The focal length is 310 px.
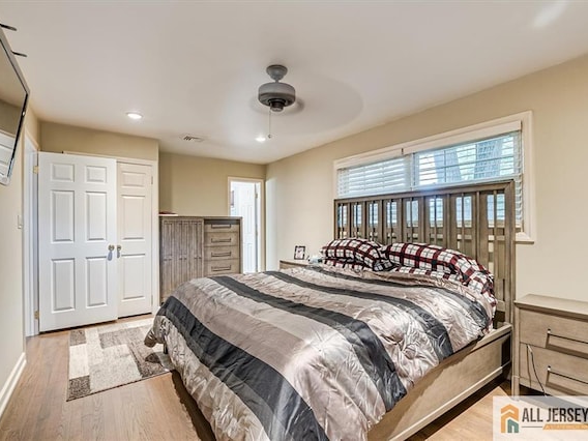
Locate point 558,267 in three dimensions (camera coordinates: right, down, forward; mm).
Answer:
(1985, 354, 2345)

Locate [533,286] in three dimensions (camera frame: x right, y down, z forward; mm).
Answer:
(1900, 521, 2478)

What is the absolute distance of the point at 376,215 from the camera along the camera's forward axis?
369cm

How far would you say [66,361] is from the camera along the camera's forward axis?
2826mm

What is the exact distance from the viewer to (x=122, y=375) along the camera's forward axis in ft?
8.41

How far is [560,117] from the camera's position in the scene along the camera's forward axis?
234 centimetres

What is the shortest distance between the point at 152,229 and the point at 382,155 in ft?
10.6

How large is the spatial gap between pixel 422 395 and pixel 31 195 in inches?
168

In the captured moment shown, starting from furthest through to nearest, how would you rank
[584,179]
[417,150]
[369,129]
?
1. [369,129]
2. [417,150]
3. [584,179]

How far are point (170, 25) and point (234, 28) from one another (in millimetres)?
384

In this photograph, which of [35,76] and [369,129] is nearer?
[35,76]

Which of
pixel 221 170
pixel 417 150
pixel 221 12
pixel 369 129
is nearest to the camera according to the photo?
pixel 221 12

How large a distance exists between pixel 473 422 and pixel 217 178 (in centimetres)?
482

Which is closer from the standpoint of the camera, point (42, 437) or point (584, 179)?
point (42, 437)

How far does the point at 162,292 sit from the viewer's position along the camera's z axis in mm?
4524

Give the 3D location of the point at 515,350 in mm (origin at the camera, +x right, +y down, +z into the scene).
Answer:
(1565, 920, 2213)

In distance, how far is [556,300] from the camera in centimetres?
224

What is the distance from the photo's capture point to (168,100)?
3.04 meters

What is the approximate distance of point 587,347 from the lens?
6.22ft

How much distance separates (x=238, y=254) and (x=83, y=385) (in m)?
2.95

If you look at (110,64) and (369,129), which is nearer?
(110,64)

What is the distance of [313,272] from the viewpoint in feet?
10.1

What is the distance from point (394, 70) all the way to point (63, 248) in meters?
3.98
